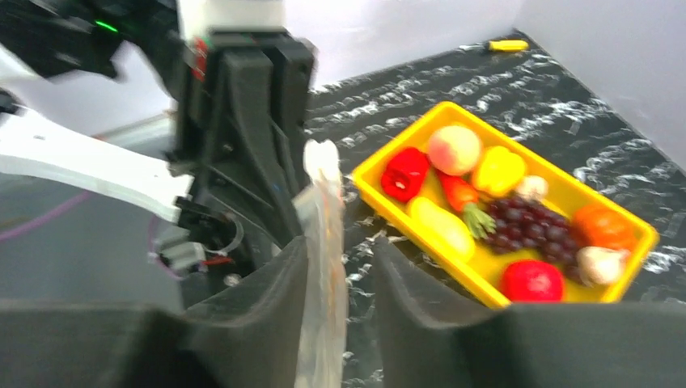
1. What gripper opening do I need for the food at <453, 149>, in cm? Just the number.
7.9
2. What's the distance to the yellow tray at <568, 202> from the camera position, in cm? Just the number.
54.9
